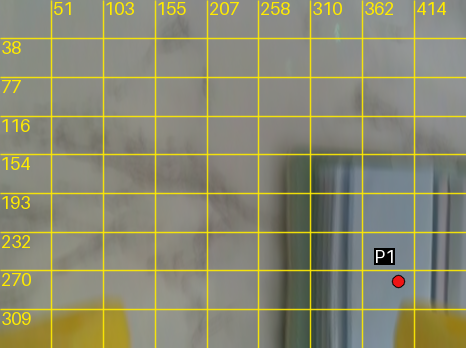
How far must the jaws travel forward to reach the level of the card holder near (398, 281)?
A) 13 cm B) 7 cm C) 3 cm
B
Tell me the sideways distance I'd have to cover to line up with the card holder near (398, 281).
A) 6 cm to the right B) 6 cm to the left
A
